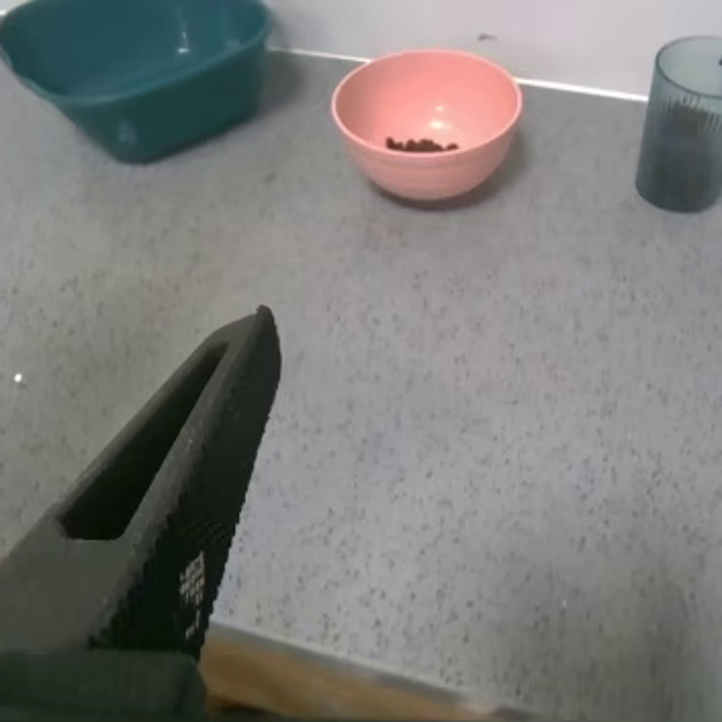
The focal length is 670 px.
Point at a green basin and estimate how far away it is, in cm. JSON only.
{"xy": [138, 66], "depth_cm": 65.8}
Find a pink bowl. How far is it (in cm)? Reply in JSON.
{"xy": [426, 123], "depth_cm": 58.4}
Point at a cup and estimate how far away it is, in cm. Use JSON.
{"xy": [702, 123], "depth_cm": 47.5}
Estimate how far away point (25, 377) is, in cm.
45.0
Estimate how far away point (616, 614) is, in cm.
35.4
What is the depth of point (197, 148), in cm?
60.4
